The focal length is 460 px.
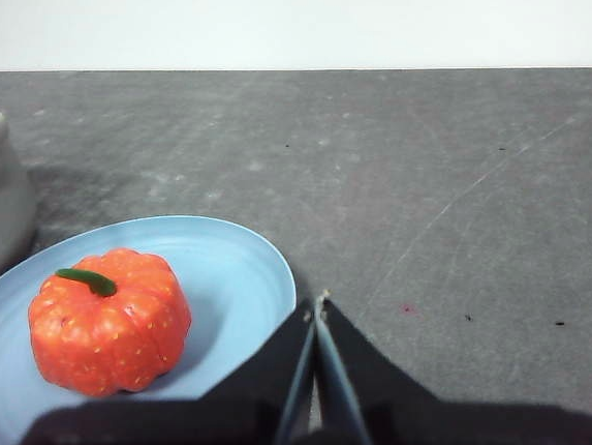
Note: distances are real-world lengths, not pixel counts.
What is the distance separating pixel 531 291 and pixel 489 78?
17.29 inches

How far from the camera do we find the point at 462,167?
16.98 inches

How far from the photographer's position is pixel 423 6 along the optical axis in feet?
2.141

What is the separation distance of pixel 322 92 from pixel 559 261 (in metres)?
0.408

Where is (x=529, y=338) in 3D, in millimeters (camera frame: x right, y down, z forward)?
(133, 67, 262)

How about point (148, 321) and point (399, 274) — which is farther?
point (399, 274)

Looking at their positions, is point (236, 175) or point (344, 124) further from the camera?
point (344, 124)

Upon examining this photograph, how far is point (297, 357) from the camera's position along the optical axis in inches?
3.67

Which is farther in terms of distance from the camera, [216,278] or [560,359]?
[216,278]

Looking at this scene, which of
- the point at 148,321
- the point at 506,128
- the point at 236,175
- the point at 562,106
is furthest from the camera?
the point at 562,106

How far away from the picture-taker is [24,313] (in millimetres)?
304

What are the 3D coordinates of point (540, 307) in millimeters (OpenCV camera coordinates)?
(150, 52, 280)

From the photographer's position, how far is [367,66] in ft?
2.345

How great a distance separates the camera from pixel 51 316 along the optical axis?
230 millimetres

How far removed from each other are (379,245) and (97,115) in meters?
0.449

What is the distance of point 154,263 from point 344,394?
7.76 inches

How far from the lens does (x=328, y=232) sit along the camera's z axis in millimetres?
364

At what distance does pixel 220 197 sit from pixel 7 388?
21.6 centimetres

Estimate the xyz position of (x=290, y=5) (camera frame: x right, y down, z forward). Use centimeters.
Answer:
(-0.7, -32.0, 68.9)

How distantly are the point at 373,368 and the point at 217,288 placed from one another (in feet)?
0.784

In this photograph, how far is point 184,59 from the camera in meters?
0.767

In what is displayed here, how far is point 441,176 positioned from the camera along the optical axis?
1.382 ft

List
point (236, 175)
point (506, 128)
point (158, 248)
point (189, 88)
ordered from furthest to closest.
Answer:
point (189, 88)
point (506, 128)
point (236, 175)
point (158, 248)
